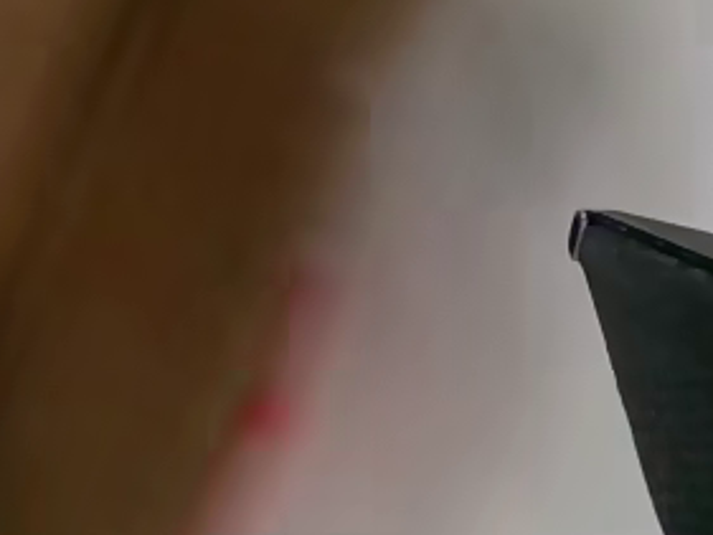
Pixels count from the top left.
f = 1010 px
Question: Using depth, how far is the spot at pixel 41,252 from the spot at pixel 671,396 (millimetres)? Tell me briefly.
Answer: Around 118 mm.

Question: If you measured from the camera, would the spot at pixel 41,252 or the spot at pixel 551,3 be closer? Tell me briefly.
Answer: The spot at pixel 551,3, it seems.

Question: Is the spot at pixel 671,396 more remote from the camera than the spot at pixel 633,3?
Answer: no

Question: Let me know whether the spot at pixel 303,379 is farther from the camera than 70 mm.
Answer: yes

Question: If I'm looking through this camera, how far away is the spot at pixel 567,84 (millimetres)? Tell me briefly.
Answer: I'd estimate 140 mm.

